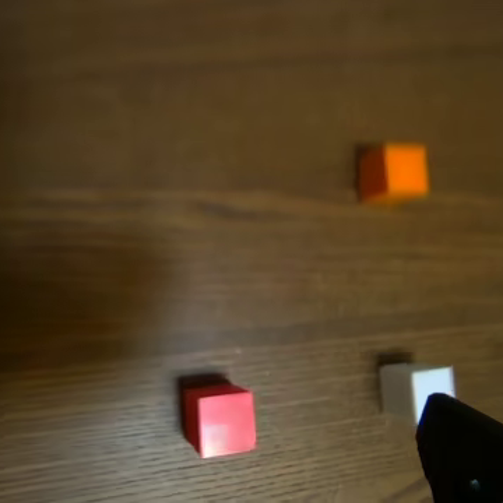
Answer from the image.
**Question:** hand lined up w/ the red cube at (220,405) to within 50 millimeters? (yes/no)
**Answer:** No

**Question:** hand lined up w/ the orange cube at (393,175) to within 40 millimeters? (yes/no)
**Answer:** No

**Question:** How far does the hand need to go straight ahead to be even with the orange cube at (393,175) in mm? A rough figure will do.
**Answer:** 179 millimeters

**Question:** fingertips to the red cube at (220,405), forward component along the approach axis only in mm? A rough figure will do.
**Answer:** 82 millimeters

